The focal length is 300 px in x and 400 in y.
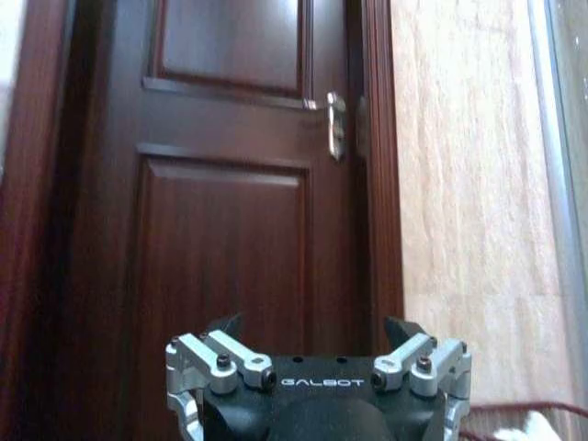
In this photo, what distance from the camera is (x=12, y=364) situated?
1.639 ft

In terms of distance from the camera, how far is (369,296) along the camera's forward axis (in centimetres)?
68.8

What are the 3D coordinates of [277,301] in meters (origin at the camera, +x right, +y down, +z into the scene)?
(-0.057, 0.141, 0.720)

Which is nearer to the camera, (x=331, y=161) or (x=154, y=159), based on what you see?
(x=154, y=159)

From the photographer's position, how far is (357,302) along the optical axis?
28.82 inches

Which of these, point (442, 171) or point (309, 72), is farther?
point (309, 72)

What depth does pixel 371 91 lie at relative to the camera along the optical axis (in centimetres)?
74.9

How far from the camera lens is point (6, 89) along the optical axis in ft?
1.78

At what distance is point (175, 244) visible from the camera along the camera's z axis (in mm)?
683

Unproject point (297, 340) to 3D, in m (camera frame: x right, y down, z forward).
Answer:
(-0.009, 0.210, 0.718)

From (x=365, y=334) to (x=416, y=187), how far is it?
29.7 centimetres

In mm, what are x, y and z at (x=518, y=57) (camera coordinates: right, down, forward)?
(640, -367, 884)

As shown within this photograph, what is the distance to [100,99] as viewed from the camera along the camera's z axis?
0.69 m

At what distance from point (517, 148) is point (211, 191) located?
2.709 feet

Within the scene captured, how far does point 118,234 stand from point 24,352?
0.22 metres

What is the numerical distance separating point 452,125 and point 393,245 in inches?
12.57

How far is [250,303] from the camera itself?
70.5 centimetres

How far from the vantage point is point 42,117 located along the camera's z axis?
21.60 inches

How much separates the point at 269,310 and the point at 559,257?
2.515ft

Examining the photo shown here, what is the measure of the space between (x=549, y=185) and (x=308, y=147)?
2.205 ft
